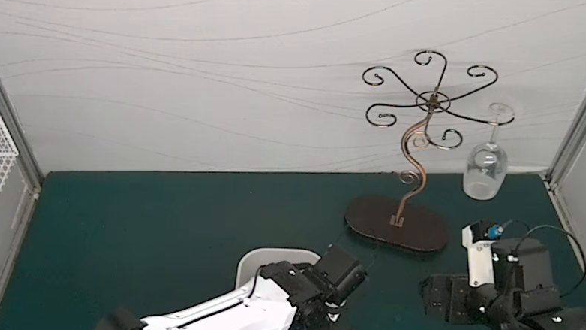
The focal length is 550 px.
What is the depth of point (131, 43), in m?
1.020
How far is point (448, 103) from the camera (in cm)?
90.5
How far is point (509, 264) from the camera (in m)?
0.659
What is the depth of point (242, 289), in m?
0.609
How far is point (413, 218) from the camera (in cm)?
113.6
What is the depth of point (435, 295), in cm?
78.1
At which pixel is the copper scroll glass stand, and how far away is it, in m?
(377, 219), 1.136 m
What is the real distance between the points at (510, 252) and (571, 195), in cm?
71.8
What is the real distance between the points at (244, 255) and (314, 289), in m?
0.378
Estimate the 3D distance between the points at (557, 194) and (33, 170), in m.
1.192
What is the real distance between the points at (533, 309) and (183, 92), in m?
0.761
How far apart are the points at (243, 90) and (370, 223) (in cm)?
37.4
